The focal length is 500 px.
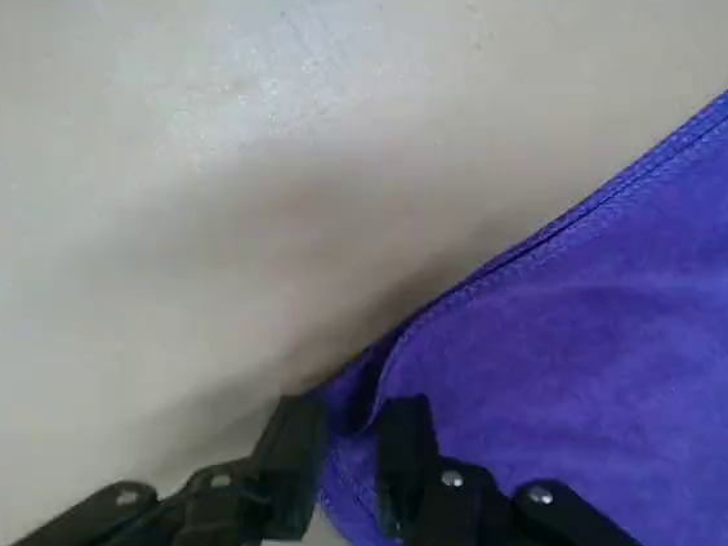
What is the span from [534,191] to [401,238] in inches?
1.90

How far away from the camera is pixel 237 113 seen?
155 mm

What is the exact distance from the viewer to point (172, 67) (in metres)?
0.15

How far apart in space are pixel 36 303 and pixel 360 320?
0.10 meters

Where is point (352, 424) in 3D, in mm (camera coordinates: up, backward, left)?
(-53, -175, 4)

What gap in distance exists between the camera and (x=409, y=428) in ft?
0.41

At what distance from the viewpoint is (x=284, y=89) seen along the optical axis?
0.15 m

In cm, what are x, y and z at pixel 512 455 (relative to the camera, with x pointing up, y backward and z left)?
(-6.8, -18.5, -5.6)

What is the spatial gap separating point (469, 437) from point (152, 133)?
0.15m

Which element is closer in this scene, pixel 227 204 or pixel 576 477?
pixel 227 204

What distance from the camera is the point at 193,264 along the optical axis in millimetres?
164

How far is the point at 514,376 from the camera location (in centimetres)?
17.9

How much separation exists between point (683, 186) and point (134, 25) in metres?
0.19

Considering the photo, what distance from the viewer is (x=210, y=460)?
0.587 feet

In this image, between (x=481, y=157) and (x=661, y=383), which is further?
(x=661, y=383)

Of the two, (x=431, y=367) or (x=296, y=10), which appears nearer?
(x=296, y=10)

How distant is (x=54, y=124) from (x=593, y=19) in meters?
0.17

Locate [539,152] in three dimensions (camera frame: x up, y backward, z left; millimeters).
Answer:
(41, -164, -59)

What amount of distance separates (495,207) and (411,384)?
68 millimetres

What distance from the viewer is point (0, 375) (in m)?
0.17

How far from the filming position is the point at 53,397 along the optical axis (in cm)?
17.0
